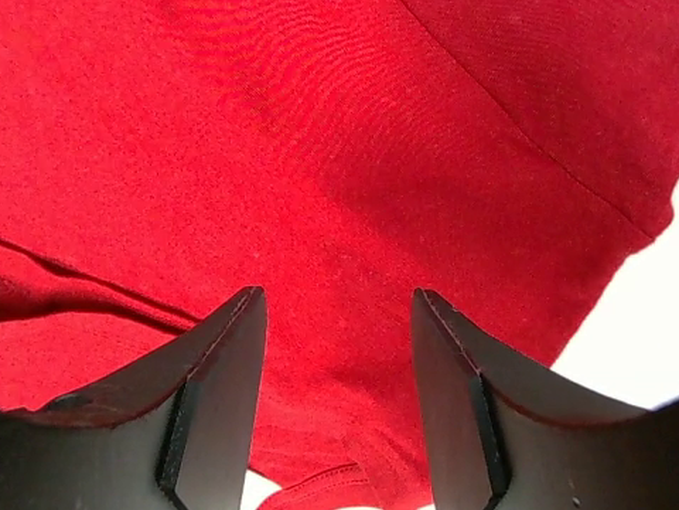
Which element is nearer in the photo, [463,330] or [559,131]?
[463,330]

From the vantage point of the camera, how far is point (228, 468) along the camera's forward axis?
0.107m

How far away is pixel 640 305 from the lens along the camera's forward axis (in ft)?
0.695

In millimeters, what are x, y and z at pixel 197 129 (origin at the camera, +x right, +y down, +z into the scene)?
(-45, -40, 176)

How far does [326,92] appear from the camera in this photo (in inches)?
6.58

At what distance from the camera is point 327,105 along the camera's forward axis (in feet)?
0.556

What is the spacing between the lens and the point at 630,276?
8.03 inches

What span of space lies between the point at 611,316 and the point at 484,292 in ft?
0.179

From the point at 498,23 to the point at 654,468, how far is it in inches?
5.45

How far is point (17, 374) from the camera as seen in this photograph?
0.792ft

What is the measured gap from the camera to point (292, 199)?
0.617ft

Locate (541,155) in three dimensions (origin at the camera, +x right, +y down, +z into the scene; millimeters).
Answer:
(63, -31, 173)

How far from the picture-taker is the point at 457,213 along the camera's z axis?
188 millimetres

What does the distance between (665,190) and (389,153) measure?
0.291ft

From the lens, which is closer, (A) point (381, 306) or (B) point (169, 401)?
(B) point (169, 401)

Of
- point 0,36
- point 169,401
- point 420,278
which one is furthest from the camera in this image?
point 420,278

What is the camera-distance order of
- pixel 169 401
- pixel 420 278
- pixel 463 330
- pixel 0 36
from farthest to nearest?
pixel 420 278 → pixel 0 36 → pixel 463 330 → pixel 169 401

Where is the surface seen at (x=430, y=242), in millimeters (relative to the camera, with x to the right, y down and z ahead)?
(32, -4, 195)

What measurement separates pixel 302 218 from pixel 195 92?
54mm

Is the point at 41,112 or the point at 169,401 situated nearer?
the point at 169,401

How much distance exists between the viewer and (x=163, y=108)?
0.565 feet

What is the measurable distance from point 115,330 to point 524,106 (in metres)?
0.168

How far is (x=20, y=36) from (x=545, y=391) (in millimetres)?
171
